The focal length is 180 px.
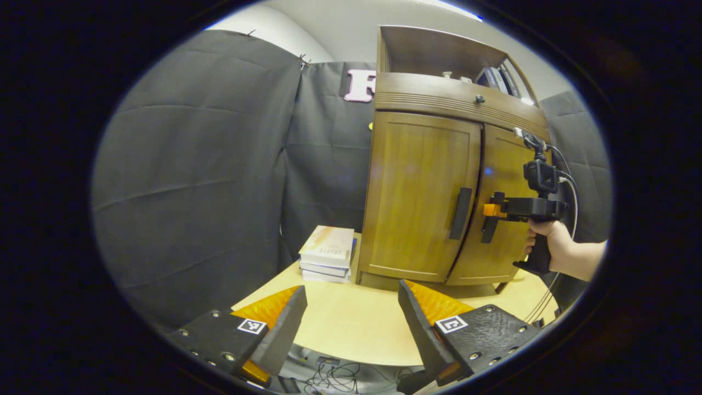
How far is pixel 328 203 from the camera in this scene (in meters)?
0.932

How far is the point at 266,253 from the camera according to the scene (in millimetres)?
908

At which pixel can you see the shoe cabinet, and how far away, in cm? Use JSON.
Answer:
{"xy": [439, 186], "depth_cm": 39.6}

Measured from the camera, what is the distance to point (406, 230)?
1.467ft

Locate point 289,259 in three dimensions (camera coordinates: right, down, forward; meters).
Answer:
(-0.407, 0.452, 1.041)

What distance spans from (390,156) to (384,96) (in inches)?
7.34

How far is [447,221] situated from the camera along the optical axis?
406 mm

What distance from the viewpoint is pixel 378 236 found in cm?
47.7

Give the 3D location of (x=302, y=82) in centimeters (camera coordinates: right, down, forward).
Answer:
(-29.8, -80.0, 80.8)

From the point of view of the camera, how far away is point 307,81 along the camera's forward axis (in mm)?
809

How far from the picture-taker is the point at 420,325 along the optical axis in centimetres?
7.5

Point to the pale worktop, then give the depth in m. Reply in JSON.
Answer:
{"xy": [351, 329], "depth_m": 0.362}

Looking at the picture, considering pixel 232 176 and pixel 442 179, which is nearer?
pixel 442 179

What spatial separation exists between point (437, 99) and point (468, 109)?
88 mm

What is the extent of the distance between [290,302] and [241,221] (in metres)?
0.820

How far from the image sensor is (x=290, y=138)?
35.40 inches

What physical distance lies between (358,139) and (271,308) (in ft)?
2.931

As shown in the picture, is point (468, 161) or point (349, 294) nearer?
point (468, 161)

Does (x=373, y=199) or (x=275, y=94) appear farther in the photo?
(x=275, y=94)
